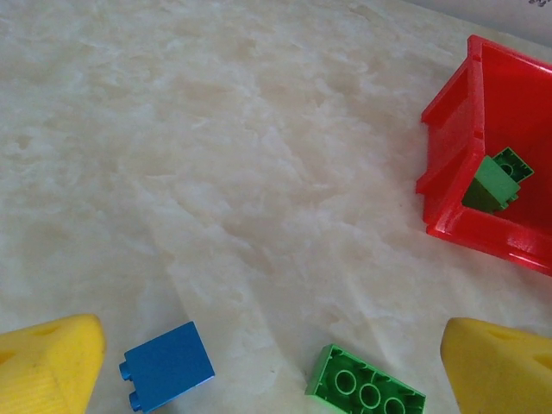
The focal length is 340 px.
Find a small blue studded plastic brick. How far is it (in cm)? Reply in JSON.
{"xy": [168, 369], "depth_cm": 17.6}
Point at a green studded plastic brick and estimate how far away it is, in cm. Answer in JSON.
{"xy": [366, 392], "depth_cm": 20.1}
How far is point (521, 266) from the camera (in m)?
0.285
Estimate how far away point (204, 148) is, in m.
0.285
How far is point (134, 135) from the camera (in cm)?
27.9
